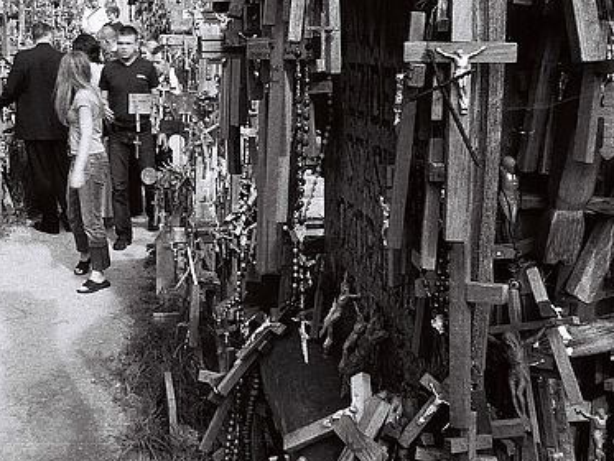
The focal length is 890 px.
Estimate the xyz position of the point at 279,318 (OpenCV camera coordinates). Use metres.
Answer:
(-0.13, 0.39, 4.06)

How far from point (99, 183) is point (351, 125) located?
14.6 feet

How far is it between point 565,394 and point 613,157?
0.65 metres

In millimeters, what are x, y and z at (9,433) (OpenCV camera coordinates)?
(-1980, 1347, 5888)

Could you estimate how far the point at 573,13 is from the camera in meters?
2.27

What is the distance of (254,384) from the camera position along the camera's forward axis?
159 inches

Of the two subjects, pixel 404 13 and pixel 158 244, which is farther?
pixel 158 244

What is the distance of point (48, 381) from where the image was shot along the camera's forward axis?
664cm

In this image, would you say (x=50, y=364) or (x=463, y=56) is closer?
(x=463, y=56)

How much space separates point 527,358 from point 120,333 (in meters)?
5.47

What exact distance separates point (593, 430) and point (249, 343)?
5.59 ft

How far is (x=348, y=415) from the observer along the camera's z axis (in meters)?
2.79

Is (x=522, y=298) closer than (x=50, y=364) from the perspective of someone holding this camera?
Yes

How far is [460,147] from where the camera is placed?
240 centimetres

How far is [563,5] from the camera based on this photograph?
234 cm

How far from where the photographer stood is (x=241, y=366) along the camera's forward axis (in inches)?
155

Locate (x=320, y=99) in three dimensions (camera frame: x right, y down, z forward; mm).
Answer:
(52, -554, 3758)

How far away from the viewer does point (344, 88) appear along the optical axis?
12.1 ft

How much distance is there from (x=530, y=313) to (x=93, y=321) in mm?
5764

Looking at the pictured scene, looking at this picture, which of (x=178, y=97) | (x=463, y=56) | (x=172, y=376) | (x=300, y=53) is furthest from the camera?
(x=178, y=97)

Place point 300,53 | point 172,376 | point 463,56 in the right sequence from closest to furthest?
1. point 463,56
2. point 300,53
3. point 172,376

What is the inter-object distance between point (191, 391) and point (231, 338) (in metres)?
1.59

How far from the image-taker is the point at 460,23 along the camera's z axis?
2.30m
